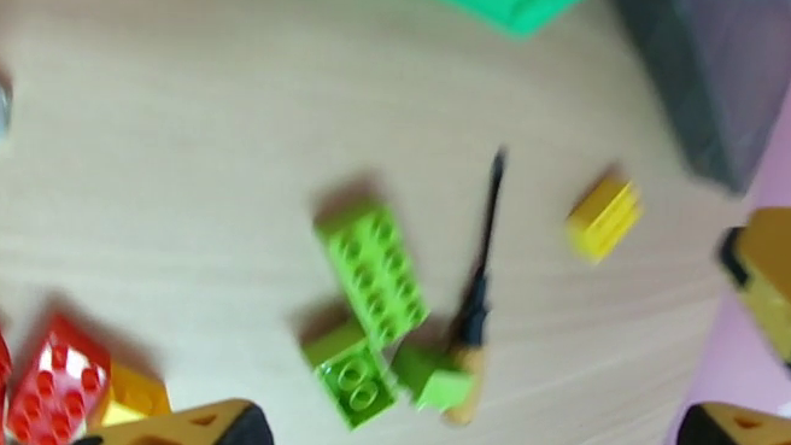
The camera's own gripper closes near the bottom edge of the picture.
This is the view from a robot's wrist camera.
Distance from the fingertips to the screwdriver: seven inches.
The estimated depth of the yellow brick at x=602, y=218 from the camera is twelve inches.
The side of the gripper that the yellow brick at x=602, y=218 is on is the right.
